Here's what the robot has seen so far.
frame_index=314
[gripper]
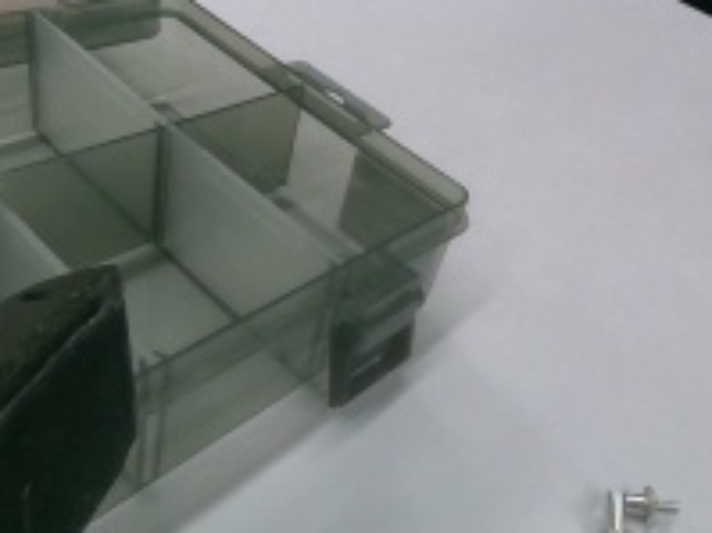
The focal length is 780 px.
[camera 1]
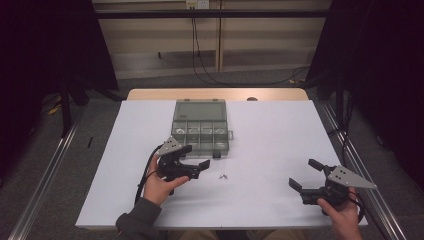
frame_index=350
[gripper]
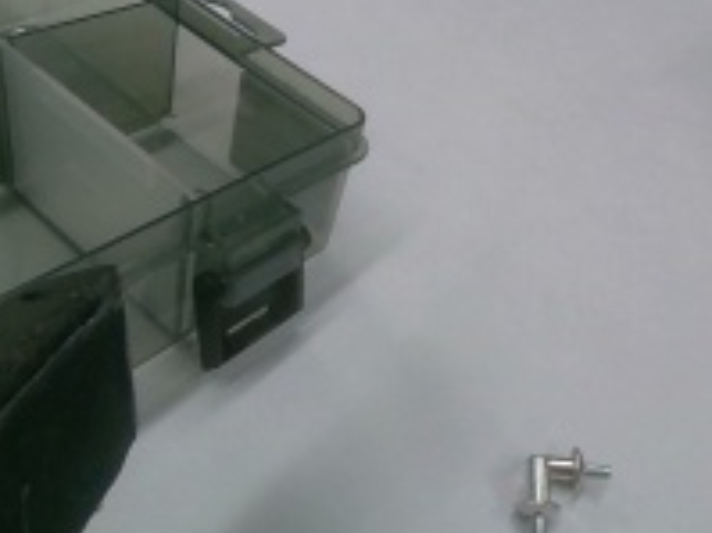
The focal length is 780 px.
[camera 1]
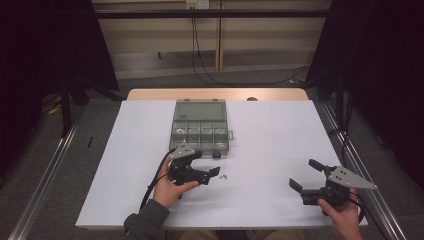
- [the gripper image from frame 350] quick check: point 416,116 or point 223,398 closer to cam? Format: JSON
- {"result": "point 223,398"}
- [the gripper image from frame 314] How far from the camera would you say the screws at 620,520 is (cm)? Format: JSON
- {"result_cm": 18.1}
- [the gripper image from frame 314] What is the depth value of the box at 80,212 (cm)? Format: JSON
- {"result_cm": 19.2}
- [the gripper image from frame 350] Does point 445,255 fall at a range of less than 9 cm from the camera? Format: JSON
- {"result": false}
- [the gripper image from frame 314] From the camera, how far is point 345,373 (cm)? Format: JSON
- {"result_cm": 18.1}
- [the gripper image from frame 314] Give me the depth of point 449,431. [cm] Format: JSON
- {"result_cm": 19.5}
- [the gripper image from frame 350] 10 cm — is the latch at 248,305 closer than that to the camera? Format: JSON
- {"result": false}
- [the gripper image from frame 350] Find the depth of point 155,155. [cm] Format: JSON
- {"result_cm": 21.0}
